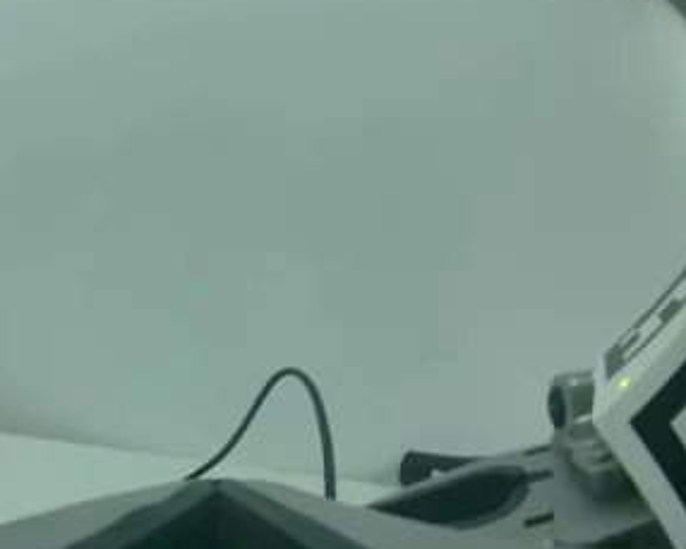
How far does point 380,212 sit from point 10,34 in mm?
568

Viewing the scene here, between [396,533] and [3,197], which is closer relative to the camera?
[396,533]

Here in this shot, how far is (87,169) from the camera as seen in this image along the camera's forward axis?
344 millimetres

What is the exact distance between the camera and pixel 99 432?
0.32 m

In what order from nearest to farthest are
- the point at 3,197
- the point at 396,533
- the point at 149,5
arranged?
the point at 396,533 < the point at 3,197 < the point at 149,5

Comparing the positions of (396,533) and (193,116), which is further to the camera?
(193,116)

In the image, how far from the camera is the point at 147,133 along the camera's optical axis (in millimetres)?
371

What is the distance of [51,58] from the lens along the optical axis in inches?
13.26

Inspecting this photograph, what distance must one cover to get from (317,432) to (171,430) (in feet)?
0.57

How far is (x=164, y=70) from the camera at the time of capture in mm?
383

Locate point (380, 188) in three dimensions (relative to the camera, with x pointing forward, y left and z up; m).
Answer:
(0.453, -0.047, 0.104)

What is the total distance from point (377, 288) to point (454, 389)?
16.6cm

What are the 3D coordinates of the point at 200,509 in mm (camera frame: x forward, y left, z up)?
(77, 33, -62)

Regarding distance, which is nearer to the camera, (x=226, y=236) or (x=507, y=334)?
(x=226, y=236)

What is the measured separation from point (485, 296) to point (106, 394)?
18.96 inches

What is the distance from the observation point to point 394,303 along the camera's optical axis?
44.7cm

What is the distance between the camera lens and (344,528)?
2.89 inches

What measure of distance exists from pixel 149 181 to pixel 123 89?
13.1 cm

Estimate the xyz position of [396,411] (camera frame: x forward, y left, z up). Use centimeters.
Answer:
(44.1, -7.1, -16.4)

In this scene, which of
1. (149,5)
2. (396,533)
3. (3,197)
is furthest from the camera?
(149,5)

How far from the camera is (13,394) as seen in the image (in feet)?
0.94

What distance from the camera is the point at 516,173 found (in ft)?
1.68

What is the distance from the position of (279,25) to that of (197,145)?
0.676 feet
